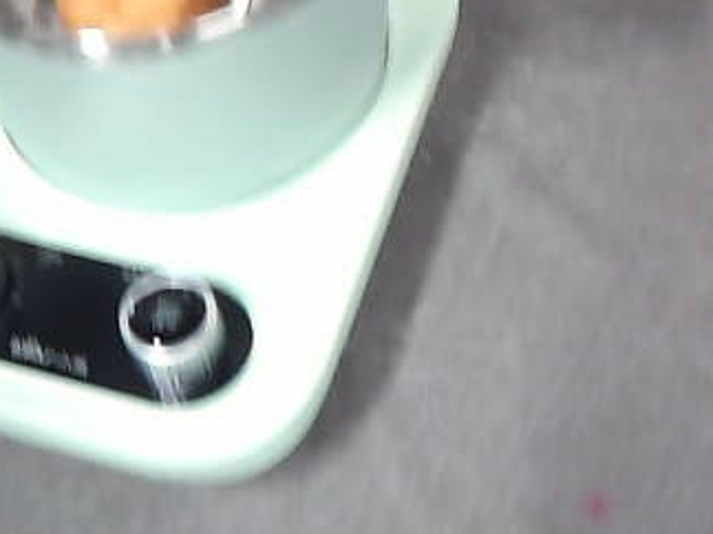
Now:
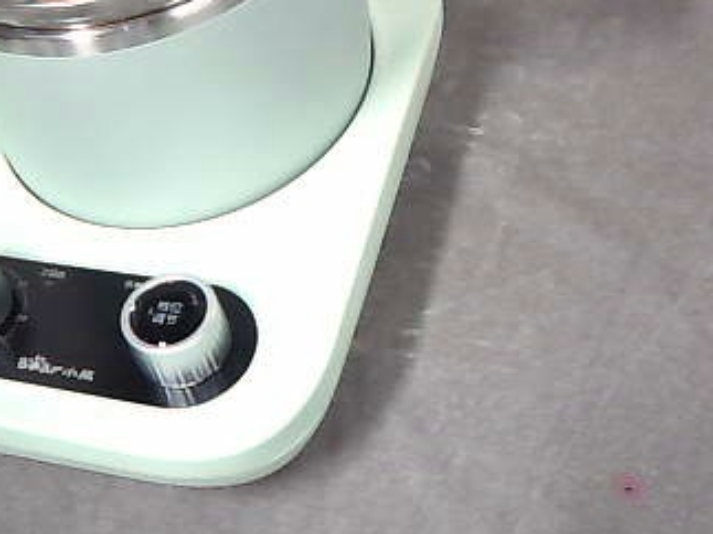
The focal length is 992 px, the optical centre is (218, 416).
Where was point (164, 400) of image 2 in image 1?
[157, 398]
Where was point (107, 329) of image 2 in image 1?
[103, 319]
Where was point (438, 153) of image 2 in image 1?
[439, 145]
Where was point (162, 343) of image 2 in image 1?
[157, 340]
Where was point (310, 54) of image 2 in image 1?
[327, 56]
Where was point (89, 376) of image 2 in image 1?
[82, 363]
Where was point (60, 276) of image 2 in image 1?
[58, 262]
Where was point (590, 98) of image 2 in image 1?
[594, 100]
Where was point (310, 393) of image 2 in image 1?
[300, 406]
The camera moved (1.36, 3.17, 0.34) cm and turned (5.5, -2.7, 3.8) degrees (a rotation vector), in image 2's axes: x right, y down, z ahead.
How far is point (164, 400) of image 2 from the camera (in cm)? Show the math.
Same point in image 1: (157, 398)
Lens distortion: small
With the camera's turn undone = (157, 398) rotated by (-5.5, 2.7, -3.8) degrees = (206, 496)
Parallax in y = 496 - 400 = 96 px
Pixels from centre = 496 - 416 = 80 px
Depth = (focal length · move down - pixels from centre · move ahead) / parallax = (992 · 3.17 - 80 · 0.34) / 96 = (3144.64 - 27.2) / 96 = 3117.44 / 96 = 32.5 cm
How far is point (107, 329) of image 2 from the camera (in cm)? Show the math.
Same point in image 1: (103, 319)
Lens distortion: small
With the camera's turn undone = (103, 319) rotated by (-5.5, 2.7, -3.8) degrees = (148, 421)
Parallax in y = 421 - 329 = 92 px
Pixels from centre = 421 - 416 = 5 px
Depth = (focal length · move down - pixels from centre · move ahead) / parallax = (992 · 3.17 - 5 · 0.34) / 92 = (3144.64 - 1.7) / 92 = 3142.94 / 92 = 34.2 cm
